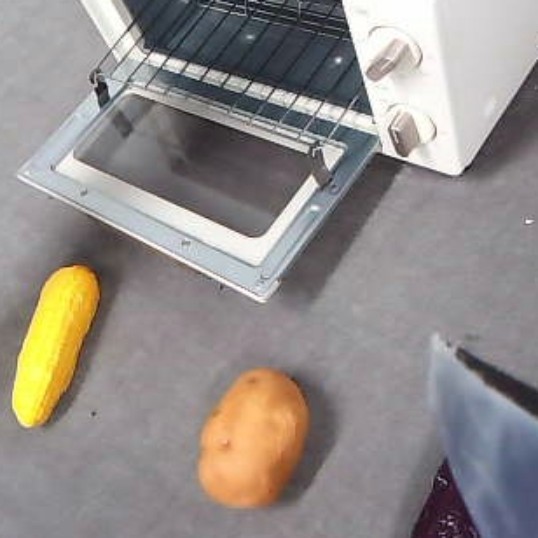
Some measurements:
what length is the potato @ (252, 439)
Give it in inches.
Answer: About 4 in.
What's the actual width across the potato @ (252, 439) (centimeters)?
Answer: About 6 cm.
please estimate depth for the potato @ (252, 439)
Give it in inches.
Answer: About 19 in.
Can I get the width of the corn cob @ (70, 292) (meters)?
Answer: About 0.04 m.
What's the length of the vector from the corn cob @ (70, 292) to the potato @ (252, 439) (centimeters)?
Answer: About 21 cm.
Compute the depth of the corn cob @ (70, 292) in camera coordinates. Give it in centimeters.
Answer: About 63 cm.
